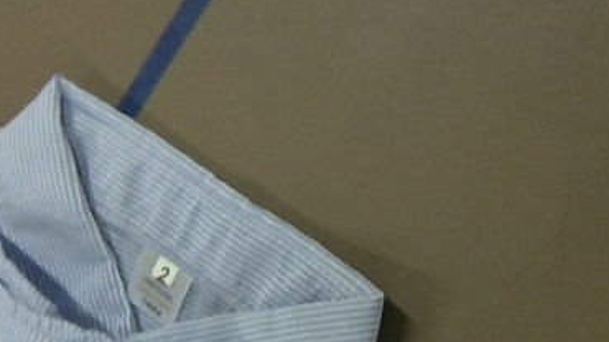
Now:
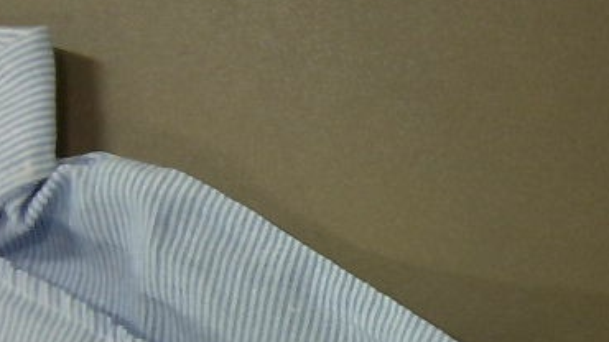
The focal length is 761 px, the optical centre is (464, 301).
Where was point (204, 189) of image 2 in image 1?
out of view
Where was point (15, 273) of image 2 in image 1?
out of view
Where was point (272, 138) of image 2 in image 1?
out of view
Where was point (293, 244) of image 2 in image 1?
out of view
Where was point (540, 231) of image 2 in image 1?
out of view
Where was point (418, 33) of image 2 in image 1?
out of view
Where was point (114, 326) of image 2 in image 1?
out of view
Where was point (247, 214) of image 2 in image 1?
out of view
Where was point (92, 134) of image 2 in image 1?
out of view
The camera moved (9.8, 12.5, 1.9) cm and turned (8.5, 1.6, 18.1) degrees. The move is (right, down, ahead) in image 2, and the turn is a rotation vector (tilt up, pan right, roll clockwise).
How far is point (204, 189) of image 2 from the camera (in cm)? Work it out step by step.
In image 1: out of view, so can't triangulate
Depth by eye: about 21.7 cm
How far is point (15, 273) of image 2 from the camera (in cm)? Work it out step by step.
In image 1: out of view, so can't triangulate
Depth by eye: about 22.1 cm
